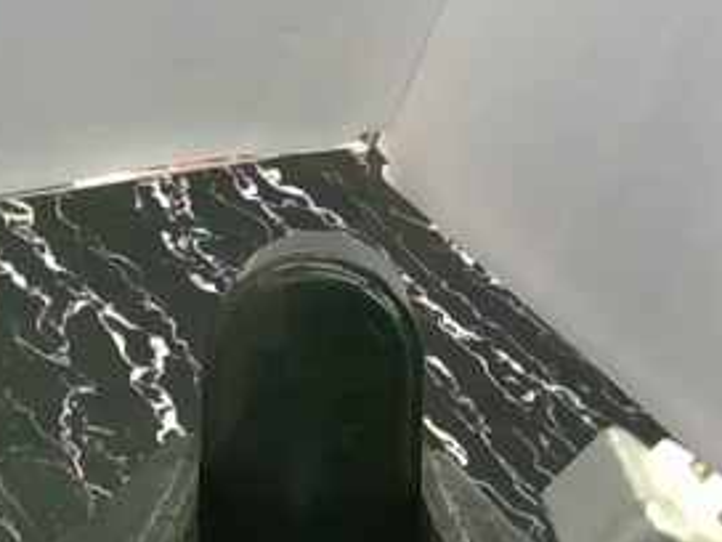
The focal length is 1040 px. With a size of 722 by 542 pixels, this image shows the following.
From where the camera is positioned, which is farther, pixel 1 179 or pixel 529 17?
pixel 529 17

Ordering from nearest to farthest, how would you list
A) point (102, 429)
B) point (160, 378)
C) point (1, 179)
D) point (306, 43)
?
point (102, 429)
point (160, 378)
point (1, 179)
point (306, 43)

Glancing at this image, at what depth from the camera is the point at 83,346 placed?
2.307 ft

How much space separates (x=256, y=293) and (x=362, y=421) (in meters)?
0.020

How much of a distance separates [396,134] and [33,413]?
1.879 ft

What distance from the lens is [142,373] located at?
27.72 inches

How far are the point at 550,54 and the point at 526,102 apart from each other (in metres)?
0.049

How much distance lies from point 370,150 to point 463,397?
1.203 ft

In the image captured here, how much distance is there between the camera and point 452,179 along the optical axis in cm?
105.0

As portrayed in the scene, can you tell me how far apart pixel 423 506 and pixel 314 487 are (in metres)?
0.014

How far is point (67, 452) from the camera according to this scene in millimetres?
626

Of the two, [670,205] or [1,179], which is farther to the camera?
[670,205]

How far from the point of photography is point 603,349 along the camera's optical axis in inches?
36.29

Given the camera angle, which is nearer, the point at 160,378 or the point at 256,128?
the point at 160,378

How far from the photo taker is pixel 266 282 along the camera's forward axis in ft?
0.412

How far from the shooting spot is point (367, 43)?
100.4 cm

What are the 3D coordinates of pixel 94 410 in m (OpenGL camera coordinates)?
(-0.172, -0.090, -0.661)

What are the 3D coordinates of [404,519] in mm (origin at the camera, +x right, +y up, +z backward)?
(5, -31, -128)

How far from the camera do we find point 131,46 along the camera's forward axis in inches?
32.36

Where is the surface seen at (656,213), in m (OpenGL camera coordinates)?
(0.246, 0.046, -0.881)

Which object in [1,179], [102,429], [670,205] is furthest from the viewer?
[670,205]

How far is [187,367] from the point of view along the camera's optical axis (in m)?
0.724

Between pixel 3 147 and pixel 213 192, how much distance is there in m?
0.187
